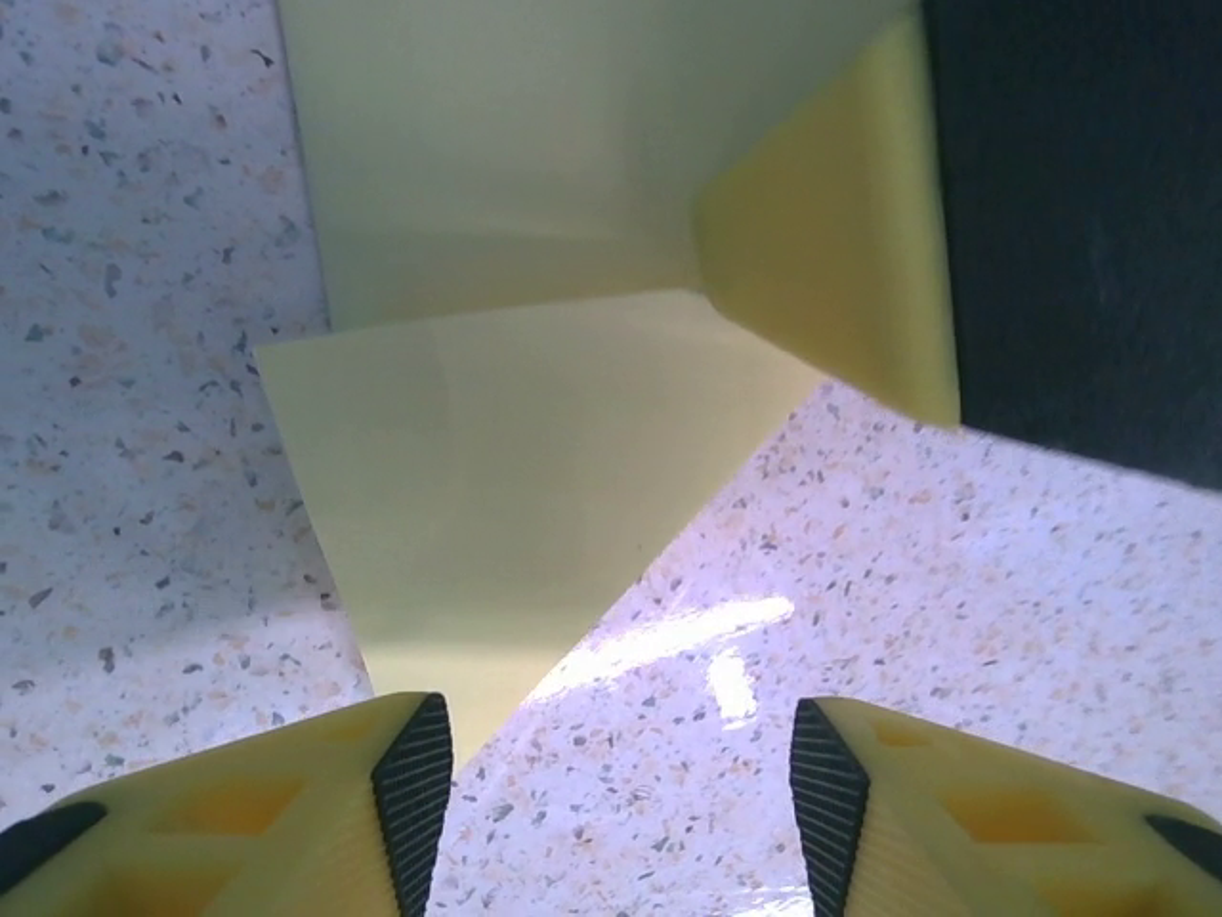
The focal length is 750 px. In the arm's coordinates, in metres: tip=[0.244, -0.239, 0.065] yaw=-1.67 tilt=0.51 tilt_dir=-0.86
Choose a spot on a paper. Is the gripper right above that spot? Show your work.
Paper: at (499, 463)
Spot straight below the gripper: (518, 602)
Offset right in the picture ≈ -0.004 m
Offset up in the picture ≈ 0.028 m
Picture right, in the arm's axes = (cos(yaw), sin(yaw)) = (cos(-1.67), sin(-1.67)) = (-0.099, -0.995)
Picture up, in the arm's axes = (-sin(yaw), cos(yaw)) = (0.995, -0.099)
Move = offset right · picture right + offset up · picture up = -0.004 · (-0.099, -0.995) + 0.028 · (0.995, -0.099) = (0.028, 0.001) m
New position = tip + move = (0.244, -0.239) + (0.028, 0.001) = (0.272, -0.238) m
Distance to move = √(0.028² + 0.001²) = 0.028 m
Lined up (within 0.02 m)? 0.028 ≥ 0.02, so no
